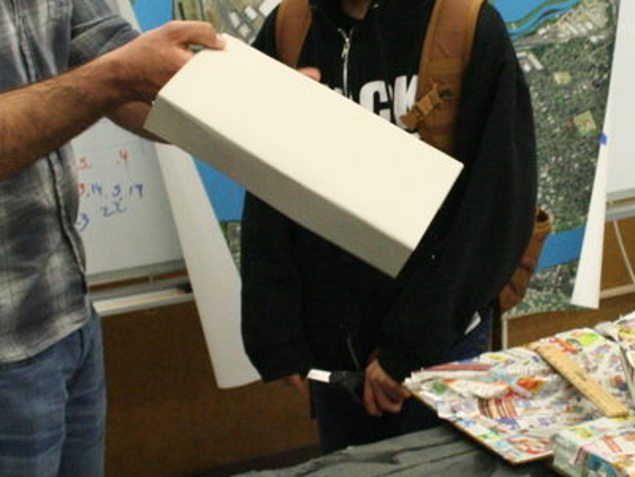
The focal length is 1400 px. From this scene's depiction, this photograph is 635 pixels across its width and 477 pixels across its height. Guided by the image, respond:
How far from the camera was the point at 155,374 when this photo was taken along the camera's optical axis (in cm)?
315

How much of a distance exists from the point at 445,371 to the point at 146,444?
150 centimetres

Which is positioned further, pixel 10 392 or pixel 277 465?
pixel 277 465

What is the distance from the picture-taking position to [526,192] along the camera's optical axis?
6.74 feet

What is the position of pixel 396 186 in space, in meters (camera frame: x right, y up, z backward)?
(0.09, 0.06, -1.49)

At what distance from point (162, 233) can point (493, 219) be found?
3.21ft

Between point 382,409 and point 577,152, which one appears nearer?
point 382,409

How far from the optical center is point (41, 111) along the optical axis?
1610mm

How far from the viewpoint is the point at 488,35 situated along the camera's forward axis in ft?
6.66

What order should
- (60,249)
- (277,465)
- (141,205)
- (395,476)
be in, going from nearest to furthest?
(395,476)
(60,249)
(141,205)
(277,465)

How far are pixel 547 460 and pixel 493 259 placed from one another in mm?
509

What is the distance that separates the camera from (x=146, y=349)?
3.13m

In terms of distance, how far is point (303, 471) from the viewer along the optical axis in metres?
1.60

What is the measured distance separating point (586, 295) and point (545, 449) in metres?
1.58

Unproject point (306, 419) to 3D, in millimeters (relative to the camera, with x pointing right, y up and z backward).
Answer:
(-25, -434, -3368)

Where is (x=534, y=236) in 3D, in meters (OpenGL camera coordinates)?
(0.35, 0.00, -2.24)

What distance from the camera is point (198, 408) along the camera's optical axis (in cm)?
322

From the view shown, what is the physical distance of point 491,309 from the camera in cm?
213

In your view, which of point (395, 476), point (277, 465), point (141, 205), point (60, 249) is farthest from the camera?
point (277, 465)

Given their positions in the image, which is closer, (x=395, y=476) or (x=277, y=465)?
(x=395, y=476)

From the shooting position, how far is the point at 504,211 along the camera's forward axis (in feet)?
6.63

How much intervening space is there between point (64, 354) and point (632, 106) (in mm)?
1740

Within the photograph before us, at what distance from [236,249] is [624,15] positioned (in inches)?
41.9
